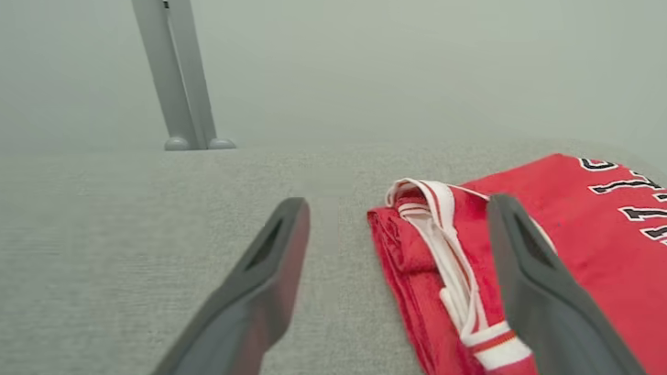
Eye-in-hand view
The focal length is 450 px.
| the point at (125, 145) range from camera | 754 millimetres. |
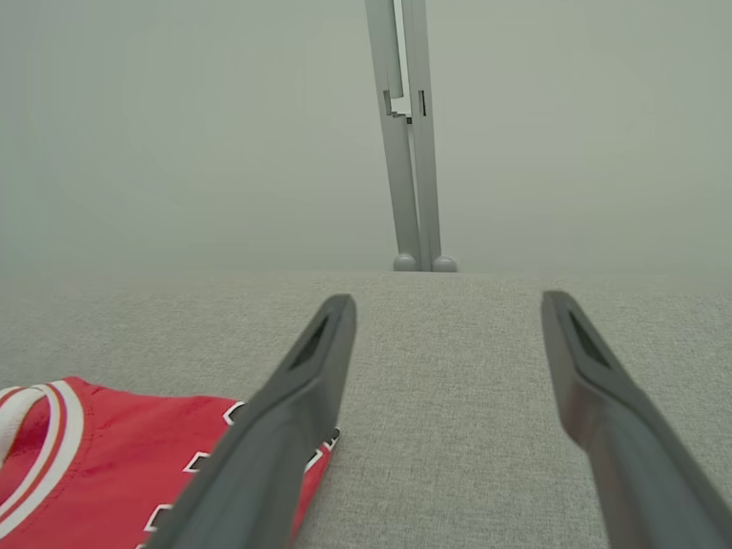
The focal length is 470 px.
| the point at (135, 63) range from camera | 772 millimetres. |
